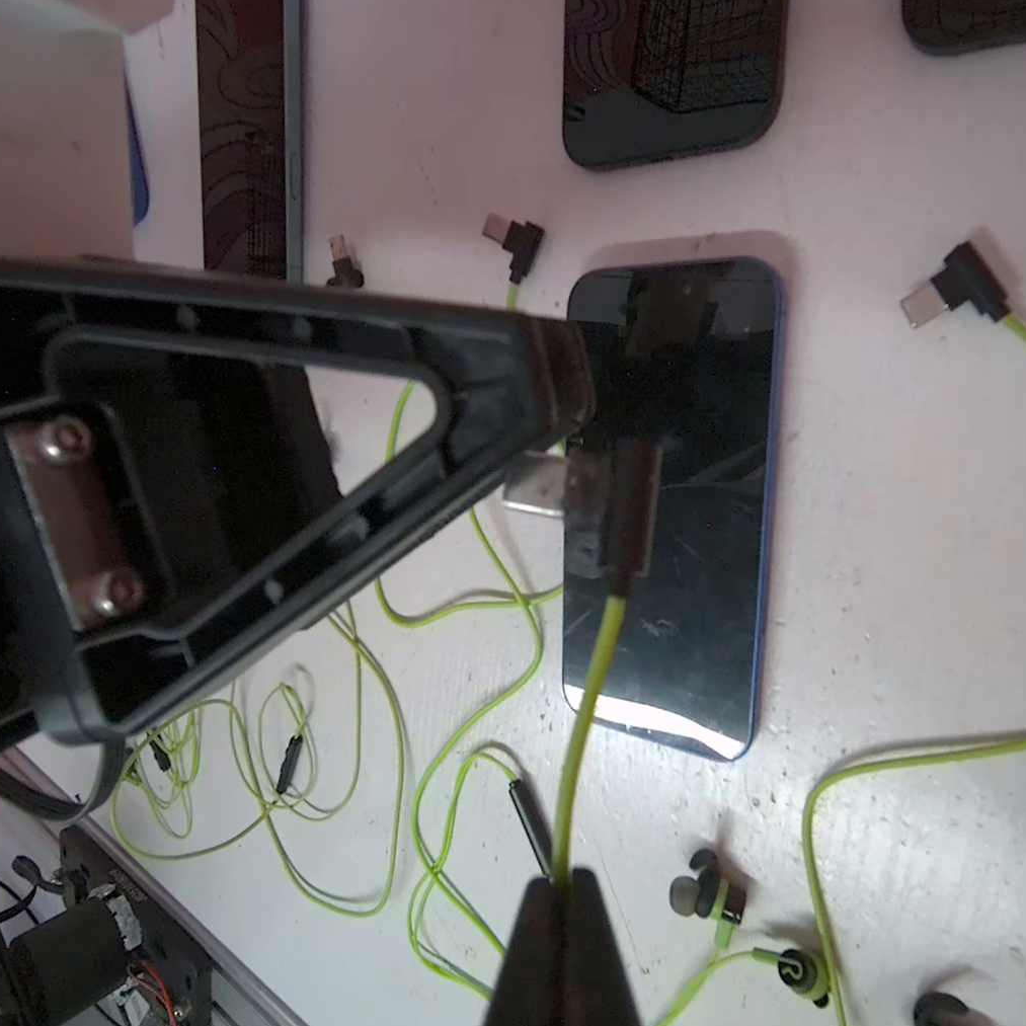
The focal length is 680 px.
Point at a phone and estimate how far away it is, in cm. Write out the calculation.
Position in the image: (679, 326)
Edge pixels: (652, 738), (678, 264)
Size in pixels = √((678 − 652)² + (738 − 264)²) = 475 px
Physical size ≈ 15.0 cm
Distance from the camera = focal length × physical size ÷ size in pixels = 680 × 15.0 ÷ 475 = 21.5 cm
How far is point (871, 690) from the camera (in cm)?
20.6
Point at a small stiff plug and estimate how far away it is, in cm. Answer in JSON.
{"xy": [962, 284], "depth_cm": 17.7}
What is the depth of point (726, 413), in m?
0.212
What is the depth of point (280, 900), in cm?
39.7
